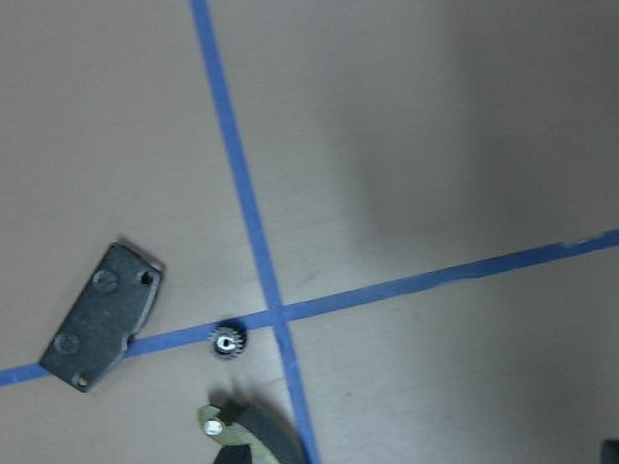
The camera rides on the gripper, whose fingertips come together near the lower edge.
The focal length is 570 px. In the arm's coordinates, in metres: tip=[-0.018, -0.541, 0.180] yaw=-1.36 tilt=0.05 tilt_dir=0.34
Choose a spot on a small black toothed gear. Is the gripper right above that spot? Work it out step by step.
Small black toothed gear: at (229, 340)
Spot straight below the gripper: (403, 324)
Error right in the image ≈ -0.106 m
Error up in the image ≈ -0.008 m
Image right, in the arm's axes = (cos(yaw), sin(yaw)) = (cos(-1.36), sin(-1.36)) = (0.209, -0.978)
Image up, in the arm's axes = (-sin(yaw), cos(yaw)) = (0.978, 0.209)
Move = error right × image right + error up × image up = -0.106 × (0.209, -0.978) + (-0.008) × (0.978, 0.209) = (-0.030, 0.102) m
Target = tip + move = (-0.018, -0.541) + (-0.030, 0.102) = (-0.048, -0.439) m
Distance to move = √((-0.030)² + 0.102²) = 0.106 m
Lined up (within 0.02 m)? 0.106 ≥ 0.02, so no
